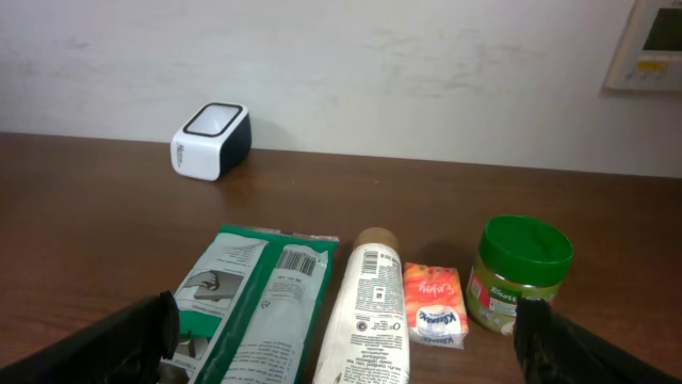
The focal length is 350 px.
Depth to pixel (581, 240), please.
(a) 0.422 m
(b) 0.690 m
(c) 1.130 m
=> (a)
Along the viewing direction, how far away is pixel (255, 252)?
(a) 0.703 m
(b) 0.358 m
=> (b)
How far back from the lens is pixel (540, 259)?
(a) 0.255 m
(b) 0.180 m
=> (a)
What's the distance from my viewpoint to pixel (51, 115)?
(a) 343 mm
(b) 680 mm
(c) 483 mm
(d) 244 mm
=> (b)
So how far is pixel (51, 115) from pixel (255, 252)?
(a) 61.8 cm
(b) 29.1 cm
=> (a)
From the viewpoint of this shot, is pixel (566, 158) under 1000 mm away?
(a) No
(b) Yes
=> (b)
